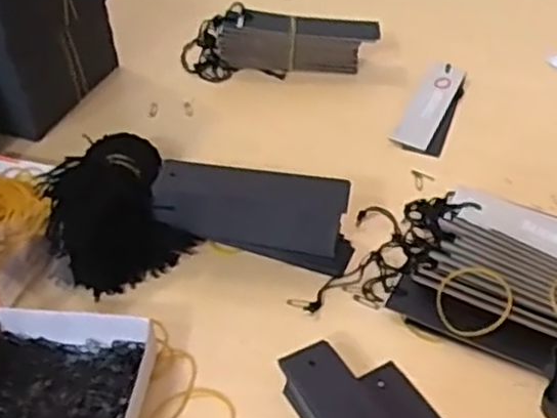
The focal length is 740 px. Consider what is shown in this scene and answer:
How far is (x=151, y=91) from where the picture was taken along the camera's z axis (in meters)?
0.666

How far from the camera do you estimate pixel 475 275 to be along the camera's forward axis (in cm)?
46.9

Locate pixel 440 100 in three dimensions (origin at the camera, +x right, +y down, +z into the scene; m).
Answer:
(0.145, -0.096, 0.646)

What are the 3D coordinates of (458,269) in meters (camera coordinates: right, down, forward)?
(0.118, 0.040, 0.473)

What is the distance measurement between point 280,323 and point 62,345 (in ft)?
0.435

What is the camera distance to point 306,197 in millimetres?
499

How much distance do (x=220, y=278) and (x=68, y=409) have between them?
0.133m

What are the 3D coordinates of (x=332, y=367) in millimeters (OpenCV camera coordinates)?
(33, 93, 434)

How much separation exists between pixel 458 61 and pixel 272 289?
0.332 meters

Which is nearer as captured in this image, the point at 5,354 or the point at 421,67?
the point at 5,354

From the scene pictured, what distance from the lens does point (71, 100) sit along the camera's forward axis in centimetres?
63.3

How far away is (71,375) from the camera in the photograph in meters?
0.448

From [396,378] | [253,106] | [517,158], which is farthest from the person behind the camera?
[253,106]

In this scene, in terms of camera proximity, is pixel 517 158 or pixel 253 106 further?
pixel 253 106

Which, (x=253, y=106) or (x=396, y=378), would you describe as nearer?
(x=396, y=378)

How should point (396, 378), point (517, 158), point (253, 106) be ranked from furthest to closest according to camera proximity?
point (253, 106) → point (517, 158) → point (396, 378)

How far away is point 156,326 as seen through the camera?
46.0 centimetres

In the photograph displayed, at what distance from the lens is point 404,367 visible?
452 mm

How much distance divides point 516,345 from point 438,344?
0.155 ft

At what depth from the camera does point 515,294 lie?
45.7 cm

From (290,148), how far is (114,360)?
0.239 m

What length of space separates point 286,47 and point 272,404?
356mm

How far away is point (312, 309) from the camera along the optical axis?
1.595ft
